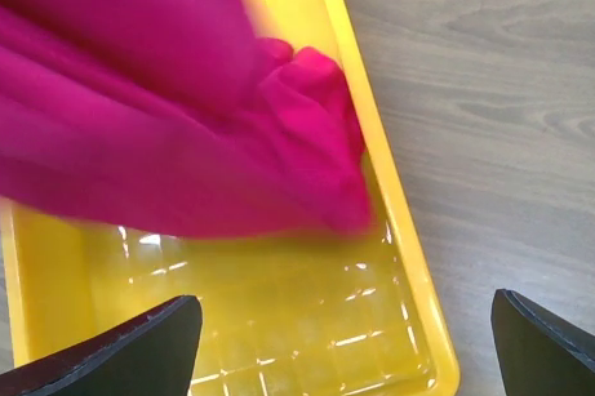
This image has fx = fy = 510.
the tray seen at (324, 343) depth along approach from the gripper tips = 7.9cm.
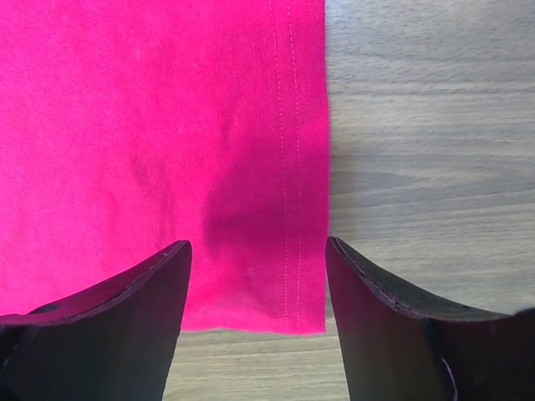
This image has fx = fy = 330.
the red fabric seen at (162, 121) depth along approach from the gripper tips = 4.2cm.
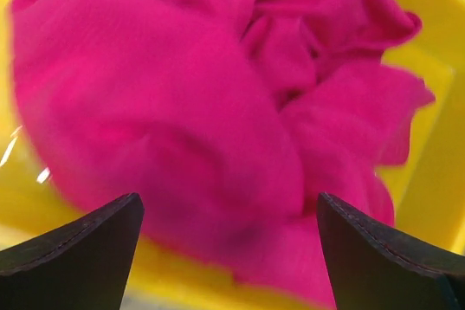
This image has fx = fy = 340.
the red fabric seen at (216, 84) depth along approach from the gripper tips = 6.1cm.
